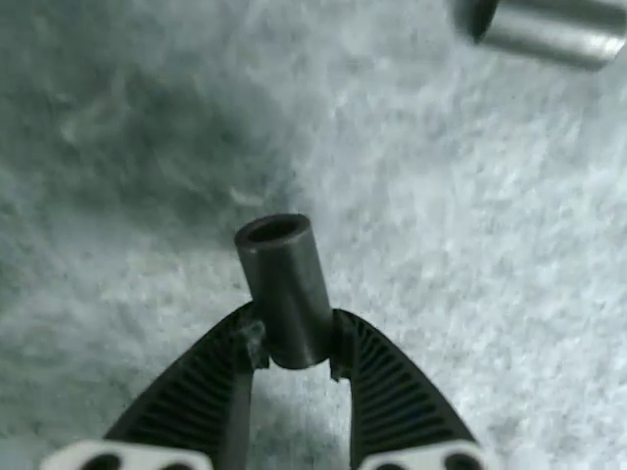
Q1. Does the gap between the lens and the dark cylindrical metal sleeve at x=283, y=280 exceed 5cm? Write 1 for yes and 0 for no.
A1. 1

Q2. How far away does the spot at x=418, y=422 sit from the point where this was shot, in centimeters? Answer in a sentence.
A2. The z-distance from the camera to the spot at x=418, y=422 is 8.3cm.

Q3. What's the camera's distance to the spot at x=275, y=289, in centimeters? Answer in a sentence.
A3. In camera coordinates, the spot at x=275, y=289 has a depth of 10.7cm.

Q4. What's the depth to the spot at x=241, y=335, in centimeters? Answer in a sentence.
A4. From the lens, the spot at x=241, y=335 is about 10.4cm away.

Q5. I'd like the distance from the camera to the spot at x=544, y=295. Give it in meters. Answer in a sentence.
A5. The range from the camera to the spot at x=544, y=295 is 0.152m.

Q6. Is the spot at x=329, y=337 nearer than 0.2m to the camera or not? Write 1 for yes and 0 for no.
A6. 1

